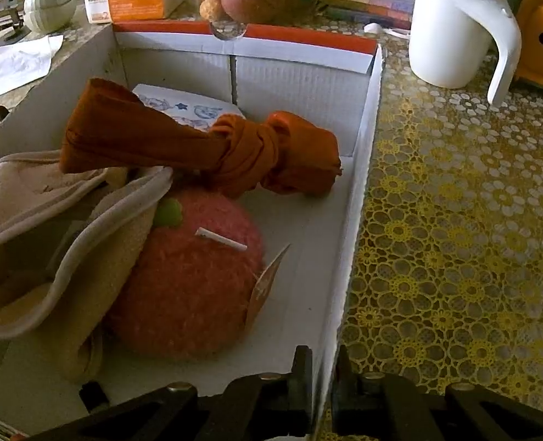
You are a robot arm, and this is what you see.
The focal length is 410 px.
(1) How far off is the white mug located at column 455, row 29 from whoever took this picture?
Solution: The estimated depth of the white mug located at column 455, row 29 from the camera is 34.5 cm.
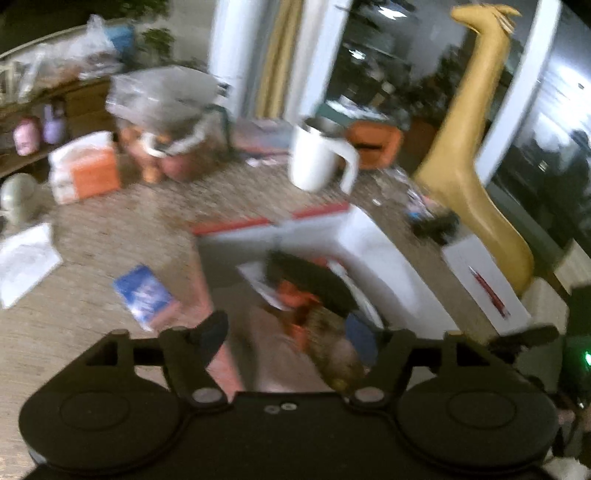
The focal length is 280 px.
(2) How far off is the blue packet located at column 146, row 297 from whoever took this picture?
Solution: The estimated depth of the blue packet located at column 146, row 297 from the camera is 27.5 cm.
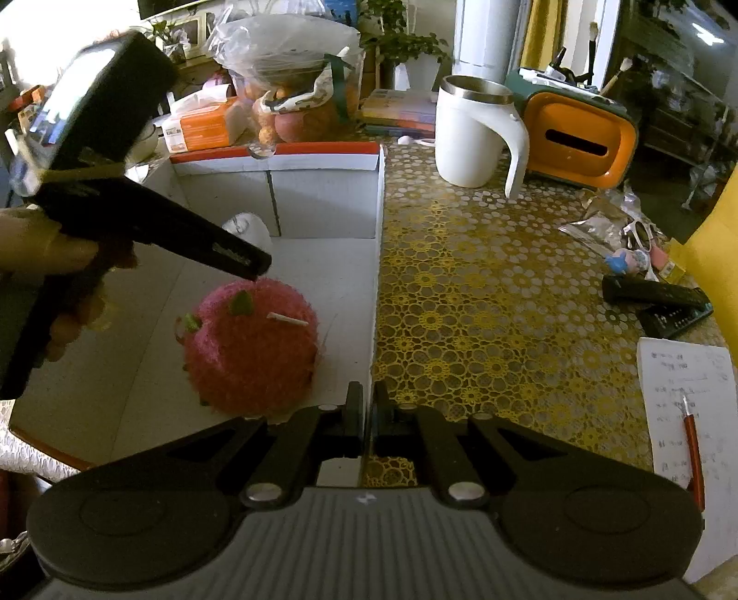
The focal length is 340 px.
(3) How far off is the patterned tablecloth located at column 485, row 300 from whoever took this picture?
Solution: The estimated depth of the patterned tablecloth located at column 485, row 300 from the camera is 29.7 cm.
